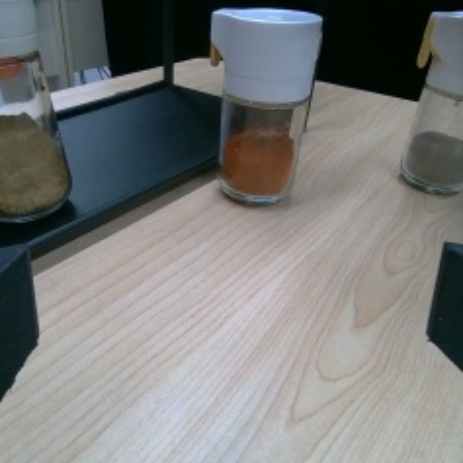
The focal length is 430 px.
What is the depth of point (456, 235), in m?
0.308
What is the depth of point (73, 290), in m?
0.249
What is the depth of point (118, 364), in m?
0.206
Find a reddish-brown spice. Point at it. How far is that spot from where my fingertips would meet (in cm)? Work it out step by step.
Where the fingertips would meet: pixel (222, 263), depth ~ 11.4 cm
Reddish-brown spice: pixel (258, 155), depth ~ 30.3 cm
Forward = object depth - fingertip depth = 30.3 - 11.4 = 18.9 cm
Right of the fingertips ~ 4.2 cm
Down from the fingertips ~ -6.5 cm
Distance = sqrt(forward**2 + right**2 + down**2) = sqrt(18.9**2 + 4.2**2 + (-6.5)**2) = 20.4 cm
